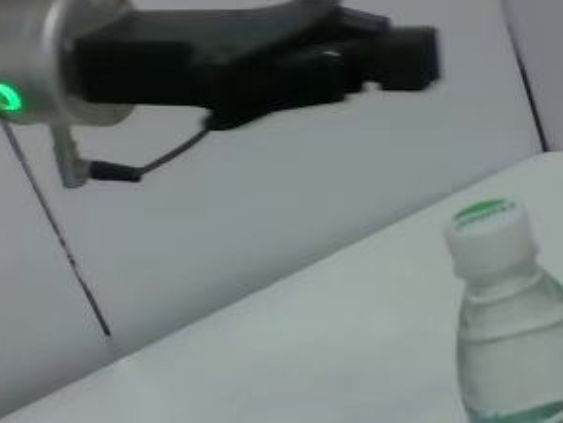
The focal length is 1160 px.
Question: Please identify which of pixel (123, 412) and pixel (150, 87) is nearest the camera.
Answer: pixel (150, 87)

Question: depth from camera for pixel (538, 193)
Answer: ~93 centimetres

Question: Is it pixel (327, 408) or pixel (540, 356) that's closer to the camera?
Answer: pixel (540, 356)

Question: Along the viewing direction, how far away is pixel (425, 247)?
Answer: ~91 centimetres

